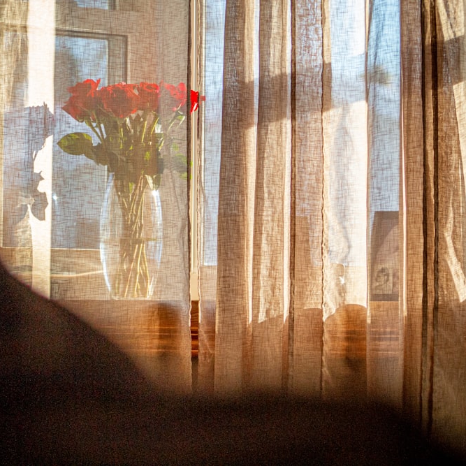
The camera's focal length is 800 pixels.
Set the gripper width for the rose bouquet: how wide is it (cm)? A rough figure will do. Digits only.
25
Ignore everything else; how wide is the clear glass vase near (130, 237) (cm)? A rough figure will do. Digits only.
13
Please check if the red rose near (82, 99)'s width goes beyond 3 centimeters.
yes
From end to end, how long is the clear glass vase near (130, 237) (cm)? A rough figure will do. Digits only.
24
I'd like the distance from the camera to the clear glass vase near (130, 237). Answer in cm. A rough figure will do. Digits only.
165
